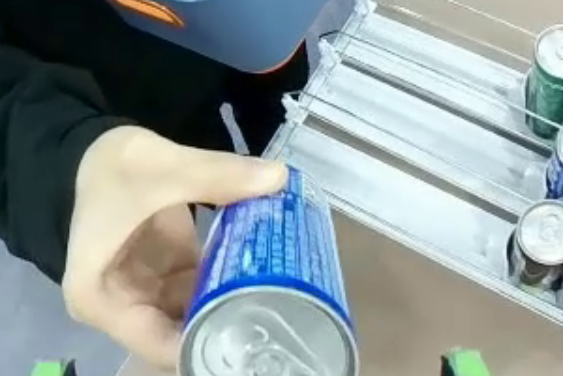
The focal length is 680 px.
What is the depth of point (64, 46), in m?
0.597
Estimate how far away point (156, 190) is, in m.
0.267
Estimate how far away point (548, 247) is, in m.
0.481
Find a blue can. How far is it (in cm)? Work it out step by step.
Location: (269, 350)
Edges: (186, 325), (344, 292)
Size in the image = √((344 - 186)² + (325 - 292)²) = 161 px
Actual size ≈ 4.6 cm
Distance = focal length · actual size / size in the image = 680 · 4.6 / 161 = 19.4 cm
